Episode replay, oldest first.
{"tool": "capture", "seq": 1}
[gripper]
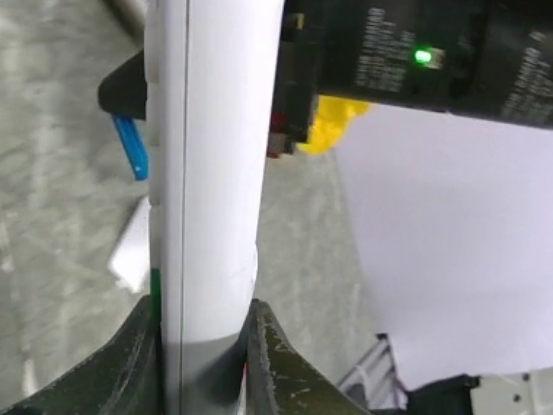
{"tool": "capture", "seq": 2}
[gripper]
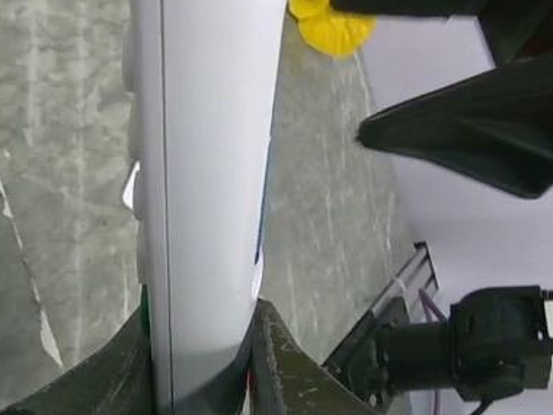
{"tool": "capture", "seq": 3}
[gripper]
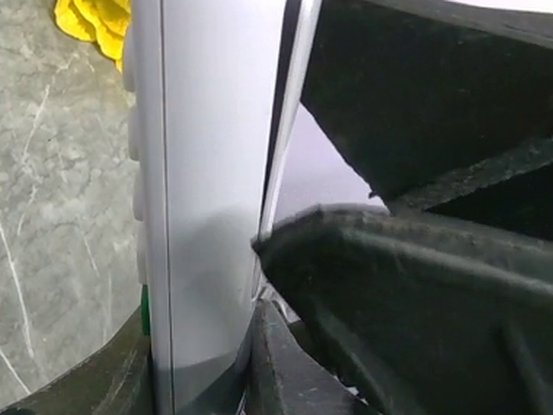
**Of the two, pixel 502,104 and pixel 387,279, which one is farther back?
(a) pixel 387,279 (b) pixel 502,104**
(b)

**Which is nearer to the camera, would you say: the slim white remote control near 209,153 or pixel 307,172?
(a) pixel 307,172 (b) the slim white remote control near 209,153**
(b)

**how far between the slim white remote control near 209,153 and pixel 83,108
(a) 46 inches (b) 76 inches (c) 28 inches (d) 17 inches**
(d)

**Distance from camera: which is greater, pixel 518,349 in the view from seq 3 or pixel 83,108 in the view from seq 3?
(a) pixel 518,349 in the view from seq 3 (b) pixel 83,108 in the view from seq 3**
(b)

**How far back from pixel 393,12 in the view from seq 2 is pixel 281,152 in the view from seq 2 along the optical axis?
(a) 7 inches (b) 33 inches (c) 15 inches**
(a)

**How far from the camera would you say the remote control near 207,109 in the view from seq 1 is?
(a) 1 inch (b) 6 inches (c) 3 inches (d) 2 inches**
(c)

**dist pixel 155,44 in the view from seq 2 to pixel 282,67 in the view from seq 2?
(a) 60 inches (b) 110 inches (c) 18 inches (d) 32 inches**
(c)

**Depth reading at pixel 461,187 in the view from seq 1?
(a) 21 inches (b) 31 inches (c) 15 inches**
(b)

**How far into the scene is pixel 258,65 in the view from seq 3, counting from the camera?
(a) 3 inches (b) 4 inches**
(a)

